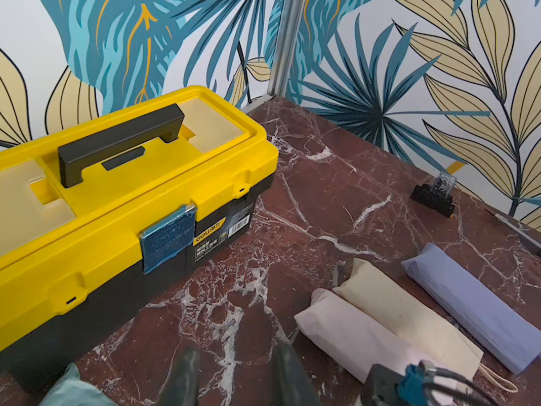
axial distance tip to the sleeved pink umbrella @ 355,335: 20.9 cm
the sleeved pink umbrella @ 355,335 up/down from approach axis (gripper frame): Down 26.1 cm
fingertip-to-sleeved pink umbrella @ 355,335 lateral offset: Right 14.2 cm
